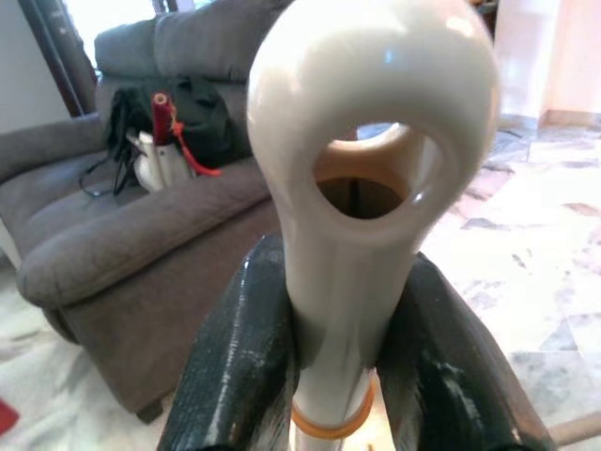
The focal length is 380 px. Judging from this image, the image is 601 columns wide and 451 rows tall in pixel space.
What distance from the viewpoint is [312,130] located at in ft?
0.204

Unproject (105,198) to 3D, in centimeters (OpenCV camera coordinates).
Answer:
(-55.3, -6.8, 107.2)

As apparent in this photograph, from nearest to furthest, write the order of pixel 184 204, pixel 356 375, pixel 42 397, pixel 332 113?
1. pixel 332 113
2. pixel 356 375
3. pixel 184 204
4. pixel 42 397

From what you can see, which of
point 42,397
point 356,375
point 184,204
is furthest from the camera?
point 42,397

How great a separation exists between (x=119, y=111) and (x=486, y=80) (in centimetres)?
116.3

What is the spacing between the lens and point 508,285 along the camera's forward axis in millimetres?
1148

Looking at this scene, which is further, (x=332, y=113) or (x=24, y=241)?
(x=24, y=241)

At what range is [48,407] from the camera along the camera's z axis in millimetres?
1008

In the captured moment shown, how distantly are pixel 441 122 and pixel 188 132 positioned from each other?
0.892m

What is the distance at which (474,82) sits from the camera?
0.060 meters

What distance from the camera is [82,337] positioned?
763mm

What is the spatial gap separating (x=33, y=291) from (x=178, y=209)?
0.299 metres

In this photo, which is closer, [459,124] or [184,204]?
[459,124]

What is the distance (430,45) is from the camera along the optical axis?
0.056 metres

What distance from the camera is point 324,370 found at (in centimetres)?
7.9

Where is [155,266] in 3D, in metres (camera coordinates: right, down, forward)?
(-0.310, 0.092, 0.804)

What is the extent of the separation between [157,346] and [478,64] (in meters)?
0.898

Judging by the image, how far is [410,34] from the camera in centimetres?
5.4

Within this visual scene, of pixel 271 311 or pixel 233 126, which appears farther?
pixel 233 126

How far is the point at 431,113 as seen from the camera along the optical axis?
0.060 meters

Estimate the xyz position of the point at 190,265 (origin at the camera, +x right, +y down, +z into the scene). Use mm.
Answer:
(-247, 94, 841)

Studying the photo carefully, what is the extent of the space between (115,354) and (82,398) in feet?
1.171

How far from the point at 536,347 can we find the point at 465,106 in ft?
3.625
